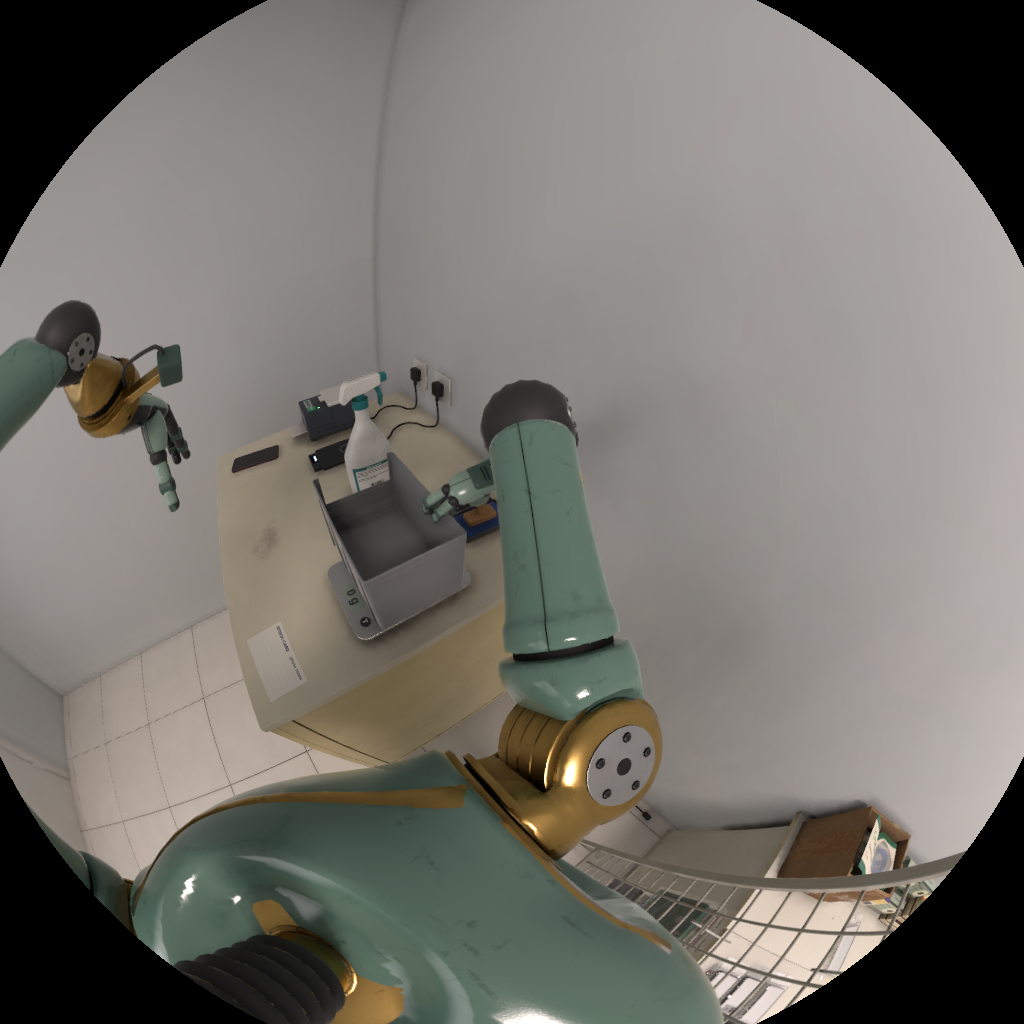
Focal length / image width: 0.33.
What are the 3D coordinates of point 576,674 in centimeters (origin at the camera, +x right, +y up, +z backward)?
(3.0, -7.7, -14.7)

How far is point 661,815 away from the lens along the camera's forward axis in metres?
0.86

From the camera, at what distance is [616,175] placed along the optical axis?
294mm

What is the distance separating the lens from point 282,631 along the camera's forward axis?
46.2cm

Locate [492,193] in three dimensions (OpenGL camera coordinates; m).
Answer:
(-0.038, 0.617, -0.458)

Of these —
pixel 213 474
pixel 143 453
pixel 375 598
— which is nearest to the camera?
pixel 375 598

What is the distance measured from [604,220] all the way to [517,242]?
0.19 meters

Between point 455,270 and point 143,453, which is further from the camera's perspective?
point 143,453

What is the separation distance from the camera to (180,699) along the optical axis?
0.87 meters

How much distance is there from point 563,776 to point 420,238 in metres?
1.05

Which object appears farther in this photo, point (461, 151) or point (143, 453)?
point (143, 453)

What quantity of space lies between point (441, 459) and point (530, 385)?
64.1 cm

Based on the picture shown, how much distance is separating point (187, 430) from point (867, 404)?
164.4 cm

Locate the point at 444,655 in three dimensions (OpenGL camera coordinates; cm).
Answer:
(-12.3, -26.1, -57.6)

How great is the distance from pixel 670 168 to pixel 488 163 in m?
0.40

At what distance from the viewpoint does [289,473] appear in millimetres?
750

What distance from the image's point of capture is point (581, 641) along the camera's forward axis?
158 millimetres

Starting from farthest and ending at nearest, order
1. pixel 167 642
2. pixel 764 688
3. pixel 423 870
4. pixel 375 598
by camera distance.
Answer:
1. pixel 167 642
2. pixel 764 688
3. pixel 375 598
4. pixel 423 870

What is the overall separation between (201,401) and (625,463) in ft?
4.31

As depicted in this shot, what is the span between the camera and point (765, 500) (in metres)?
0.36

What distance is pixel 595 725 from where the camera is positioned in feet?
0.46

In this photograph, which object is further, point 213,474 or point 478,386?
point 213,474

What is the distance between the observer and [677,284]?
33.1cm
